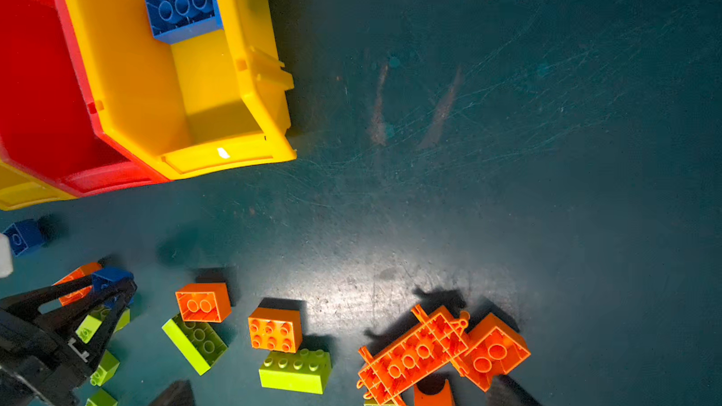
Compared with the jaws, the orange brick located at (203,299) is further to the left in the image.
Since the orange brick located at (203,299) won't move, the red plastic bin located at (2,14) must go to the right in the image to meet it.
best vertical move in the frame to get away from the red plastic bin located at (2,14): down
